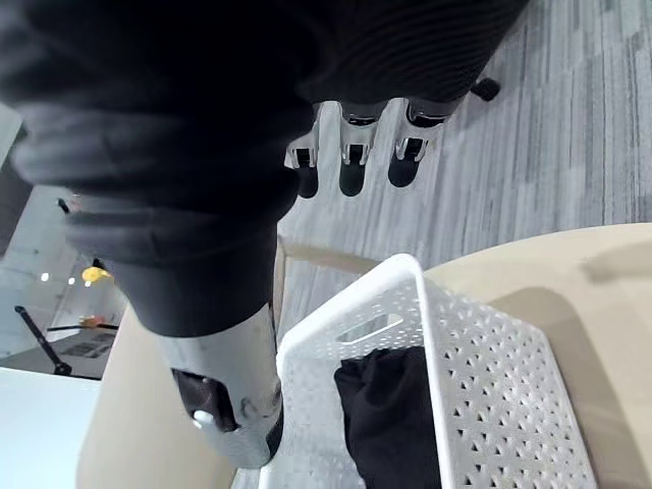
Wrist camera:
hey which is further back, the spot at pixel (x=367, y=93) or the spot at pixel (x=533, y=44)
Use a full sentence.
Seen from the camera, of the spot at pixel (x=367, y=93) and the spot at pixel (x=533, y=44) the further one is the spot at pixel (x=533, y=44).

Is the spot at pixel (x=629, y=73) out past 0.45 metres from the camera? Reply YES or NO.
YES.

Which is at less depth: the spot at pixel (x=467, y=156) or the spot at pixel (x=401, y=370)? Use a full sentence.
Checking the spot at pixel (x=467, y=156) against the spot at pixel (x=401, y=370), the one with less depth is the spot at pixel (x=401, y=370).

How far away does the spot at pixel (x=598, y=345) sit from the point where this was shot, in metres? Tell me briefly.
The spot at pixel (x=598, y=345) sits 0.196 metres from the camera.

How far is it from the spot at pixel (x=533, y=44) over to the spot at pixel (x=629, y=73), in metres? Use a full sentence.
The segment joining the spot at pixel (x=533, y=44) and the spot at pixel (x=629, y=73) has a length of 0.292 metres.

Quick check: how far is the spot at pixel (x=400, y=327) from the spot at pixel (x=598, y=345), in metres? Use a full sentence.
The direct distance between the spot at pixel (x=400, y=327) and the spot at pixel (x=598, y=345) works out to 0.139 metres.

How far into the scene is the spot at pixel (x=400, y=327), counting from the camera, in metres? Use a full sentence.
From the viewpoint of this photo, the spot at pixel (x=400, y=327) is 0.289 metres away.

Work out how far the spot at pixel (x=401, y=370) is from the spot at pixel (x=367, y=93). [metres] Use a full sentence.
The estimated distance from the spot at pixel (x=367, y=93) to the spot at pixel (x=401, y=370) is 0.285 metres.

